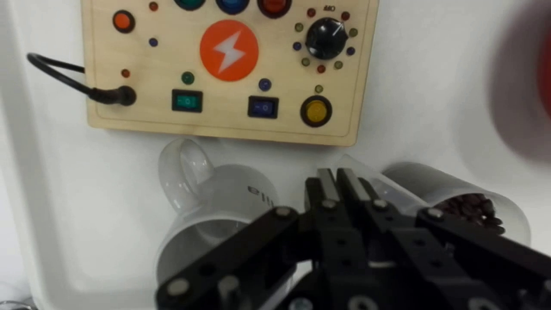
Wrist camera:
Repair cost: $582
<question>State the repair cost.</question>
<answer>$582</answer>
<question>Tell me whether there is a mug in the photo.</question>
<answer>Yes, there is.</answer>
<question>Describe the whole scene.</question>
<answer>A wooden panel with colorful buttons, switches and a knob sits on a white surface, with a black cable attached at its left. Below it are a white mug lying on its side and a tipped white container holding dark brown pieces. A black gripper reaches in from the bottom of the view.</answer>
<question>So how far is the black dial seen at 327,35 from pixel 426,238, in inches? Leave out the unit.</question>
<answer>5.6</answer>
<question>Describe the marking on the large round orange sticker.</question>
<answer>It has a white lightning bolt on it.</answer>
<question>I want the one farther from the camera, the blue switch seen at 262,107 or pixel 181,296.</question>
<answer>blue switch seen at 262,107</answer>
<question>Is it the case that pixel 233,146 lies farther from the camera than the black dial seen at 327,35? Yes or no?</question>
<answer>yes</answer>
